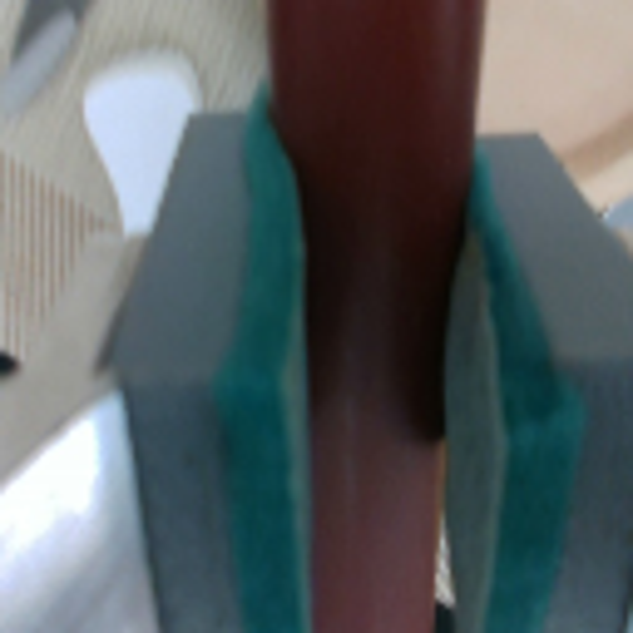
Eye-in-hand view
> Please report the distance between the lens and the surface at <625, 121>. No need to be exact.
16 cm
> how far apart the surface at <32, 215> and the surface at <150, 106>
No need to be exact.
4 cm
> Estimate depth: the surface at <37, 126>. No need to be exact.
16 cm
